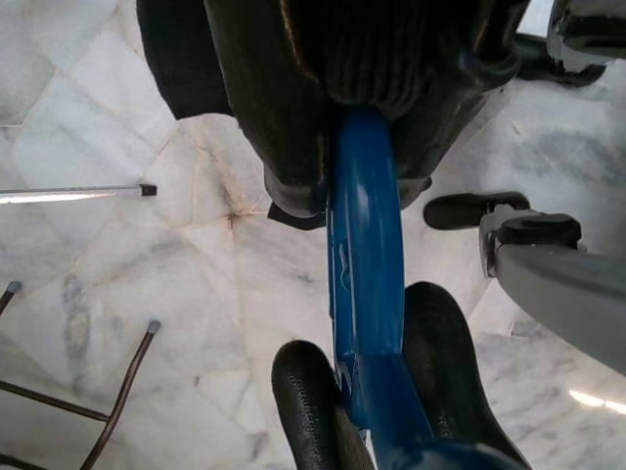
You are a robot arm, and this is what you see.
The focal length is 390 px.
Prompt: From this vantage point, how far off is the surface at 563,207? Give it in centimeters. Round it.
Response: 73 cm.

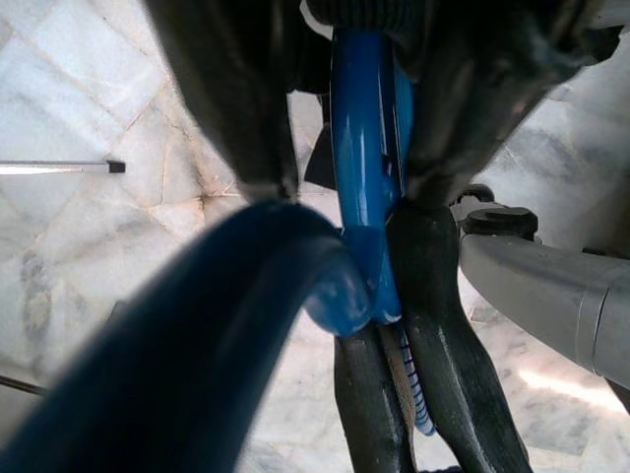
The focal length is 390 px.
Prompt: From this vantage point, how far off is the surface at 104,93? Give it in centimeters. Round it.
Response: 82 cm.

